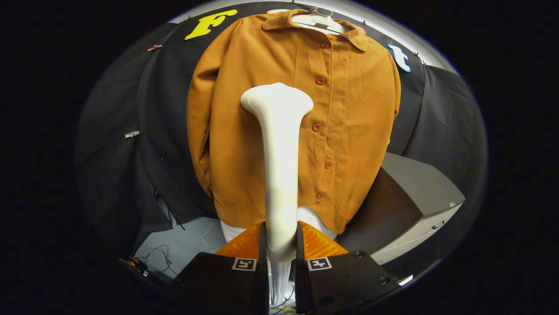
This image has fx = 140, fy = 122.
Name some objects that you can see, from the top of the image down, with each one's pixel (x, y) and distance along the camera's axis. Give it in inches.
- orange button-up shirt: [352, 81], 7.8 in
- white mannequin torso: [305, 214], 12.2 in

